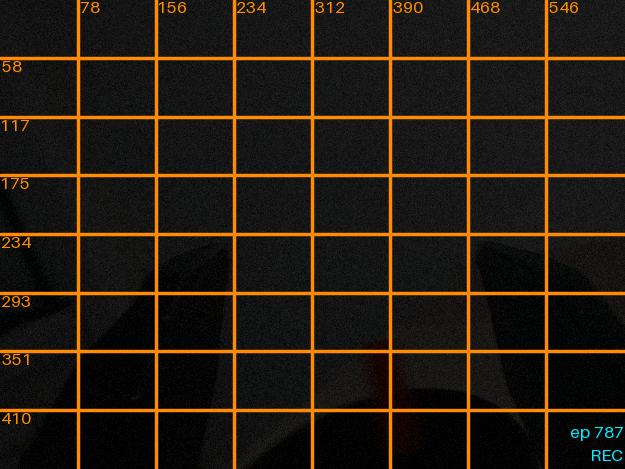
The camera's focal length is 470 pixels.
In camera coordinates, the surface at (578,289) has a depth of 2.8 inches.
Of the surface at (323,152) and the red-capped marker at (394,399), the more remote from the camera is the surface at (323,152).
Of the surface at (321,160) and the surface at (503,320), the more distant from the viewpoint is the surface at (321,160).
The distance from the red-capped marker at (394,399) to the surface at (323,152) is 25.9 inches.
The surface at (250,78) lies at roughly 32.4 inches from the camera.
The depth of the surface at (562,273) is 2.9 inches.
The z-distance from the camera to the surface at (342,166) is 31.1 inches.
